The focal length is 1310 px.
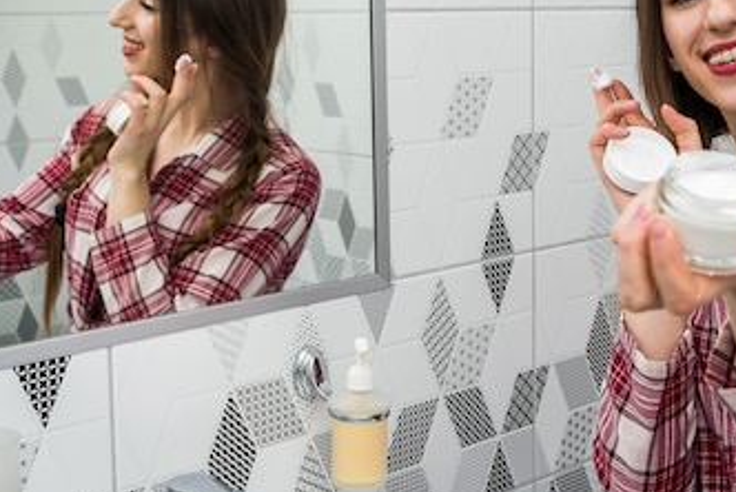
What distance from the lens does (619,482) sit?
51.6 inches

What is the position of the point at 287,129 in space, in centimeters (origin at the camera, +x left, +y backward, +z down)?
(9, -150, -13)

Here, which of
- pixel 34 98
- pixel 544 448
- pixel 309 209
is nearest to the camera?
pixel 34 98

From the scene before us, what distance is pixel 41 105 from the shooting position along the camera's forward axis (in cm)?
127

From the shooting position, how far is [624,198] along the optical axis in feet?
4.19

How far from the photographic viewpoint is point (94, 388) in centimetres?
133

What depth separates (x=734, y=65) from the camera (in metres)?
1.26

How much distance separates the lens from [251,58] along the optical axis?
57.3 inches

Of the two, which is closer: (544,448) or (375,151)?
(375,151)

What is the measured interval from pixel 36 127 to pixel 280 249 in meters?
0.34

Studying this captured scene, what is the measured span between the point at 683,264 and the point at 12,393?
2.42ft

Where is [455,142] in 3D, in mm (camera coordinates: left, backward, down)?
(-110, -1643, -130)

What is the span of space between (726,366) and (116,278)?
2.23 feet

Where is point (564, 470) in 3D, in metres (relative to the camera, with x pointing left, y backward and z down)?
(-0.28, -1.87, 0.32)

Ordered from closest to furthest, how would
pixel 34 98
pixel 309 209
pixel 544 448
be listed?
1. pixel 34 98
2. pixel 309 209
3. pixel 544 448

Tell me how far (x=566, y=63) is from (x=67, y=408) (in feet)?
2.74

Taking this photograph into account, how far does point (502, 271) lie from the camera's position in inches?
68.1

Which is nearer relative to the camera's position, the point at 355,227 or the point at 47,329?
the point at 47,329

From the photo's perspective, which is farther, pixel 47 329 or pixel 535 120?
pixel 535 120

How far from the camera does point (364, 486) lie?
149cm

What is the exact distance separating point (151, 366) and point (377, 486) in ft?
1.05

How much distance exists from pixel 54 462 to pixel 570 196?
2.69ft

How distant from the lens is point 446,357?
1672 millimetres
